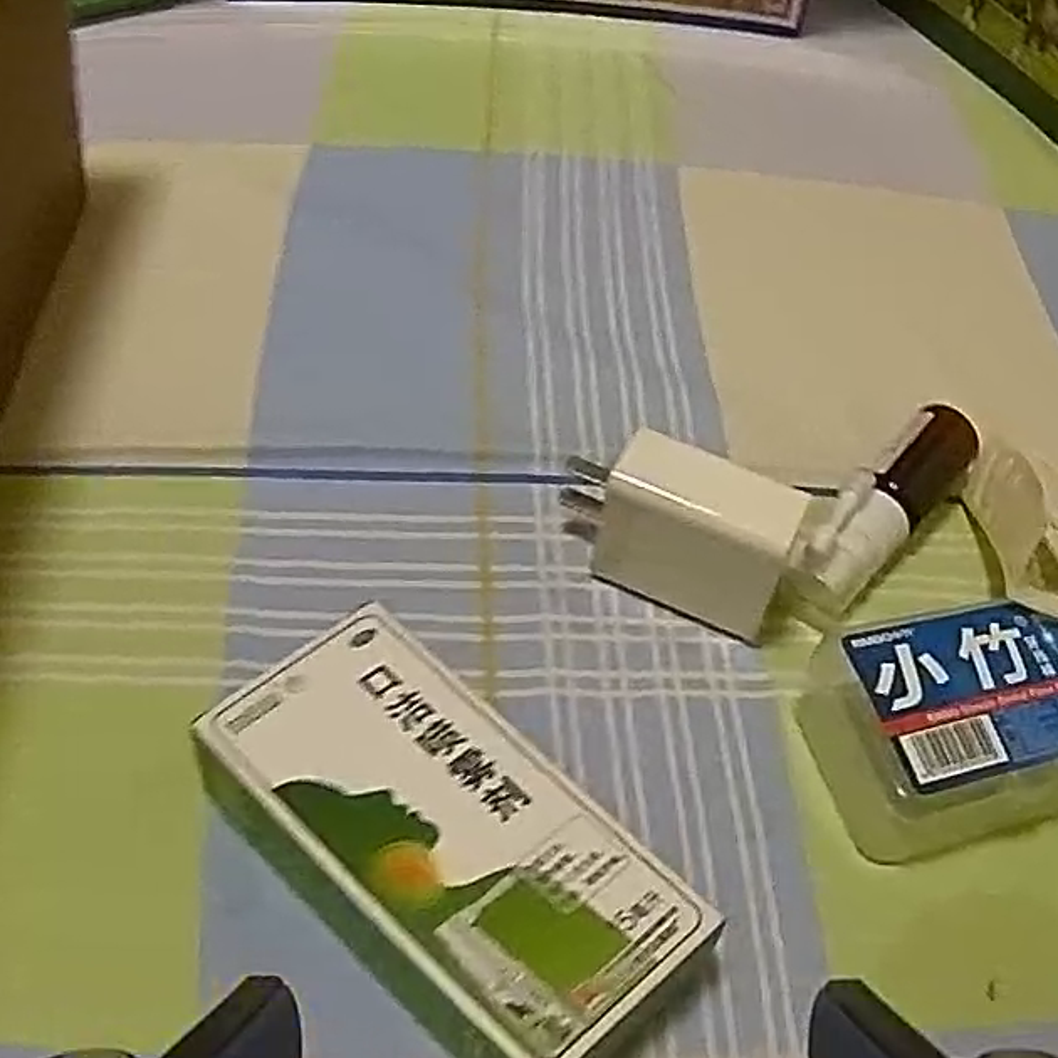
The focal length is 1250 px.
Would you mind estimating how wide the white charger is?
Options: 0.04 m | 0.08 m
0.04 m
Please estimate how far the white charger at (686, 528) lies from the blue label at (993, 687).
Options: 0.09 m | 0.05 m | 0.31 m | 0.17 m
0.09 m
